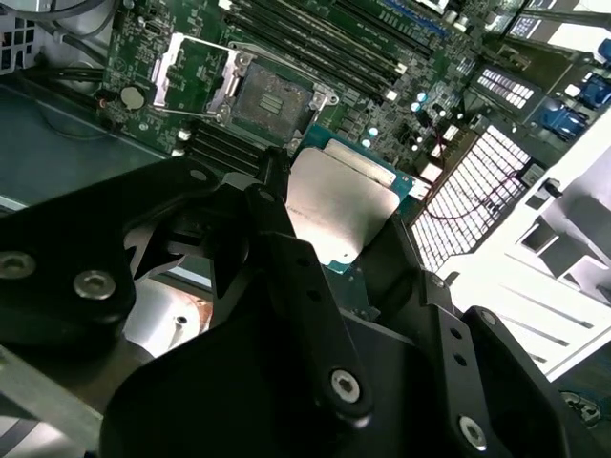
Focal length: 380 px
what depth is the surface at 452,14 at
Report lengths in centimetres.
About 24.4 centimetres.
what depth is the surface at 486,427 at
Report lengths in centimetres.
About 7.0 centimetres.
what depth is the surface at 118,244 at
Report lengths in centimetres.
About 7.5 centimetres.
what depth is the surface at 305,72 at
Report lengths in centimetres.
About 32.1 centimetres.
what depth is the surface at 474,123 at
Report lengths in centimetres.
About 31.2 centimetres.
